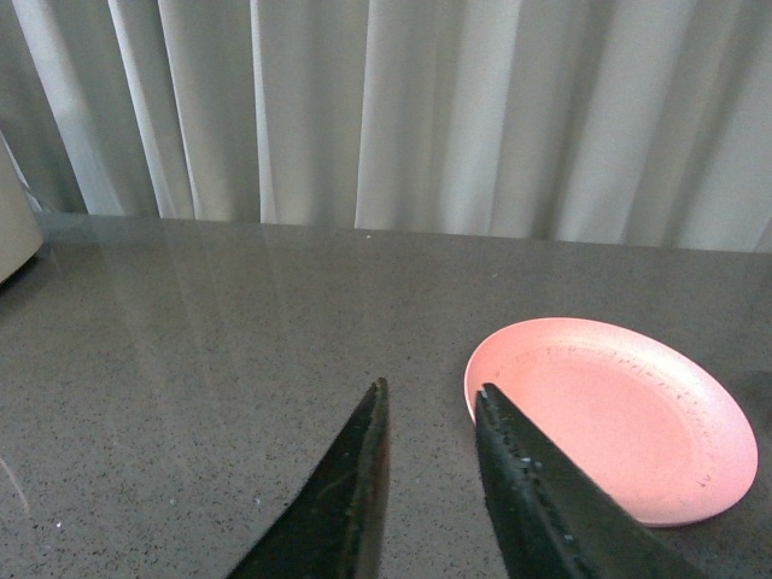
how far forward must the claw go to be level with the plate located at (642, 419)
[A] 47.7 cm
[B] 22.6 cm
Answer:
[B] 22.6 cm
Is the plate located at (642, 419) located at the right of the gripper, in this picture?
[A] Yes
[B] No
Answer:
[A] Yes
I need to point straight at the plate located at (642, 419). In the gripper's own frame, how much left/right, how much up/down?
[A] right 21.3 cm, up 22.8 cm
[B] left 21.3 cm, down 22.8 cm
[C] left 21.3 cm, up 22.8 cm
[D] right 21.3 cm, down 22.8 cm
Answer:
[D] right 21.3 cm, down 22.8 cm
